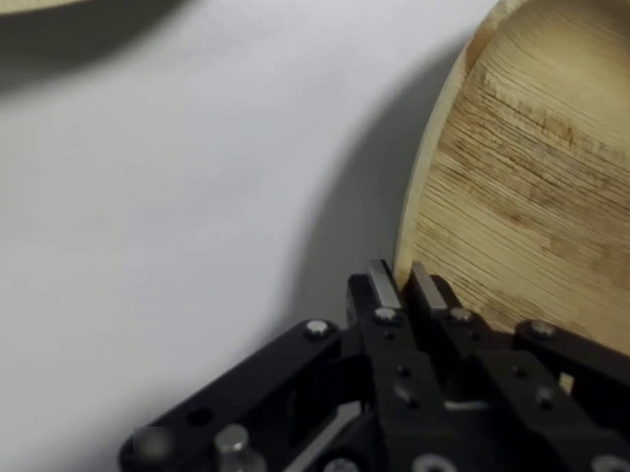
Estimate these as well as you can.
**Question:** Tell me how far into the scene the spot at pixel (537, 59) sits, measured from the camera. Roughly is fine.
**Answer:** 225 millimeters

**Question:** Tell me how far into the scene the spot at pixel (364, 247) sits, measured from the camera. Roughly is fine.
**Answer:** 204 millimeters

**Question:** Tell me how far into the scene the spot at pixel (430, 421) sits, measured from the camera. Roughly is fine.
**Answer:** 82 millimeters

